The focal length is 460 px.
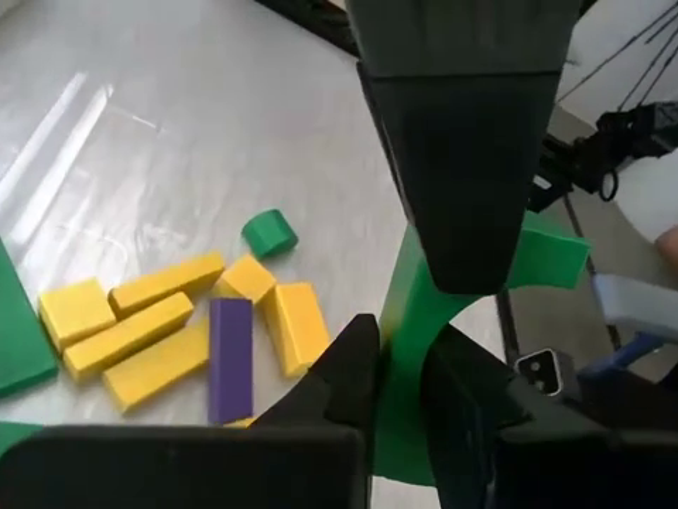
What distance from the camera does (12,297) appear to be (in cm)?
25.2

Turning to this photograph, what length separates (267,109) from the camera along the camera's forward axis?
1.546 feet

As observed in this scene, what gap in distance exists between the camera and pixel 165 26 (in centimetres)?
46.3

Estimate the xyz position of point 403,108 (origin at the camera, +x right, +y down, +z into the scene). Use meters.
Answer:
(0.010, -0.024, 0.074)

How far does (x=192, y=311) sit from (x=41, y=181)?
0.138 m

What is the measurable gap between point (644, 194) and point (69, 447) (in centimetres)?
302.0

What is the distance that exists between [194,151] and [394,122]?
352 millimetres

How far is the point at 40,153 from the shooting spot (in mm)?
324

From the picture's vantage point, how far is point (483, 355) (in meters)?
0.081

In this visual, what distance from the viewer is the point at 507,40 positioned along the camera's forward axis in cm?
7.0

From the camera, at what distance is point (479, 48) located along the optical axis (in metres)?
0.071

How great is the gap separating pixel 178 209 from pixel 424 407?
0.306 metres

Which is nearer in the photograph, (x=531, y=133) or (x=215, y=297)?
(x=531, y=133)

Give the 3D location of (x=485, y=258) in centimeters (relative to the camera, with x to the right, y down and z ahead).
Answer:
(2.6, 0.1, 8.1)

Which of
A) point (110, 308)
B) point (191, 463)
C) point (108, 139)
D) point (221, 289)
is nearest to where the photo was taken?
point (191, 463)

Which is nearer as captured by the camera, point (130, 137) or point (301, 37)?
point (130, 137)

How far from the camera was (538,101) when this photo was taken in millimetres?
73

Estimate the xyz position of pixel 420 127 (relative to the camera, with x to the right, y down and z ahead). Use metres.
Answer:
(0.013, -0.021, 0.075)

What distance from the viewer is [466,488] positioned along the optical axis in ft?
0.227

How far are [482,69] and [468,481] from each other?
0.208 feet

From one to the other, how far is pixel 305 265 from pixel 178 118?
0.174 m

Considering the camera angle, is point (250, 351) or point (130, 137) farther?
point (130, 137)

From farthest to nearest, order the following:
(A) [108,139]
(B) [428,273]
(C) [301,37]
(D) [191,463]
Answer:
(C) [301,37], (A) [108,139], (B) [428,273], (D) [191,463]
